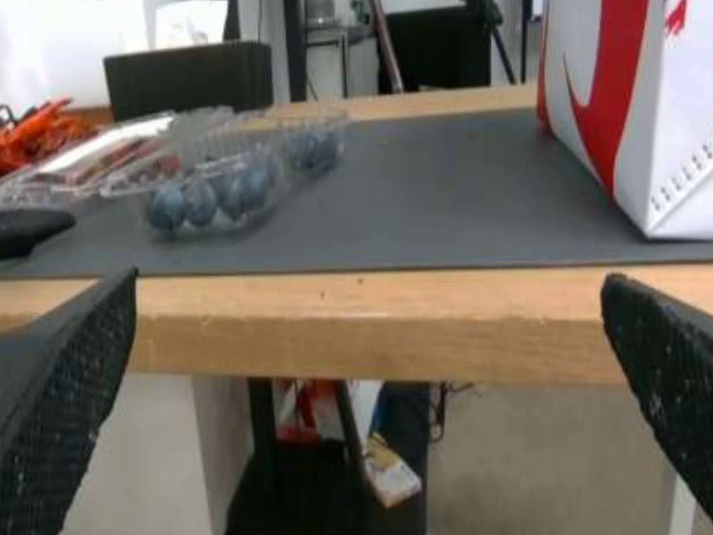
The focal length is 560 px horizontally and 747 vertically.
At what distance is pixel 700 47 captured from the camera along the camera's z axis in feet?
0.757

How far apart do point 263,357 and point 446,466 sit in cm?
128.6

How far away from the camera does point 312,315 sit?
0.737ft

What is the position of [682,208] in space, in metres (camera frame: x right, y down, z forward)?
(0.138, -0.019, 0.246)

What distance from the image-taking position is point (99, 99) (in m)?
0.895

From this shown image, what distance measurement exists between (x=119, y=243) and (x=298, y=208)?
0.108 m

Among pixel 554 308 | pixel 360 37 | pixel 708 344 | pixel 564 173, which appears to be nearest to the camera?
pixel 708 344

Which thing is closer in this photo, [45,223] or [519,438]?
[45,223]

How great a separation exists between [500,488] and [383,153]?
106.8 cm

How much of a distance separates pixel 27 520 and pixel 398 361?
158 mm

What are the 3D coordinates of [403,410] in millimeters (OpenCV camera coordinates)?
(119, 284, 1482)

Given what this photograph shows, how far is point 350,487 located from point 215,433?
0.321 metres

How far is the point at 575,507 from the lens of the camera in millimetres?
1309

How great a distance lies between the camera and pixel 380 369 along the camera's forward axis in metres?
0.224

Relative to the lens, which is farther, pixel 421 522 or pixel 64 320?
pixel 421 522

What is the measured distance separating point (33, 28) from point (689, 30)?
3.215 ft

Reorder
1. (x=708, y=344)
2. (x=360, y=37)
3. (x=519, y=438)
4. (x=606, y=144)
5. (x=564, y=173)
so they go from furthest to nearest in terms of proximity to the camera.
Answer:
1. (x=360, y=37)
2. (x=519, y=438)
3. (x=564, y=173)
4. (x=606, y=144)
5. (x=708, y=344)

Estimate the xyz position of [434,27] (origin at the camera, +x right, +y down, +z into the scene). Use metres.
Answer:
(0.355, -0.832, 2.614)

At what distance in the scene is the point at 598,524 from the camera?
126.8cm

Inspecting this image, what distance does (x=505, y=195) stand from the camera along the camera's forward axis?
13.44 inches

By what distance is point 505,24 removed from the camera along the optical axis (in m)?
2.480

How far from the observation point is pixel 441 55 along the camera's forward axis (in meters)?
2.625

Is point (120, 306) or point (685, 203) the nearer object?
point (120, 306)
